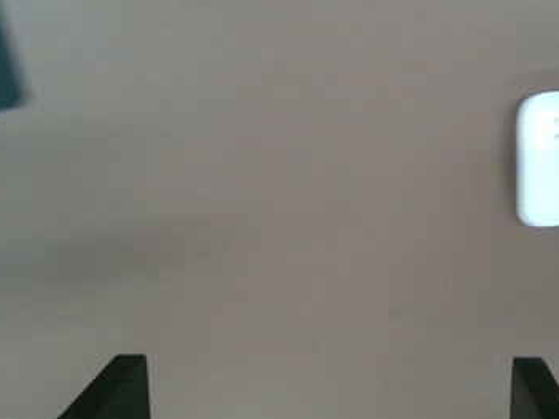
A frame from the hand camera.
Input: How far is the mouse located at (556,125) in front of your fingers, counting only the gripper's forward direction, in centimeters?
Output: ~32 centimeters
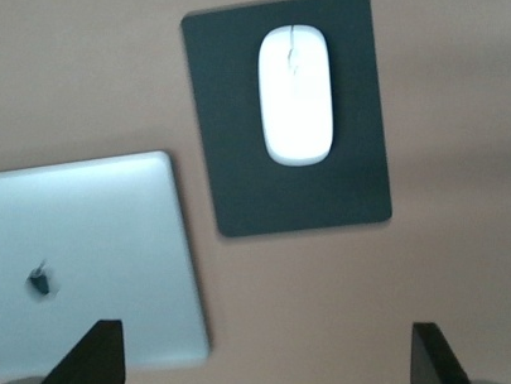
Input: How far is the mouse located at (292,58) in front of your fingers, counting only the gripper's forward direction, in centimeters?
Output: ~25 centimeters
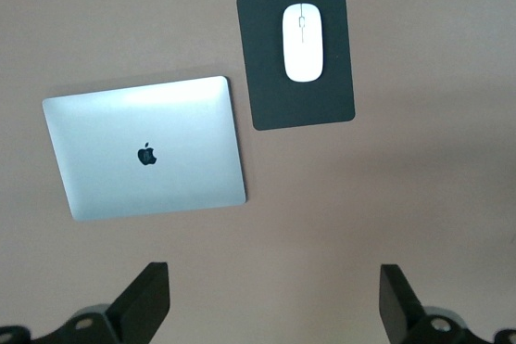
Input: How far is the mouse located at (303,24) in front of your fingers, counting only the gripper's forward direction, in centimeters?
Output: ~38 centimeters
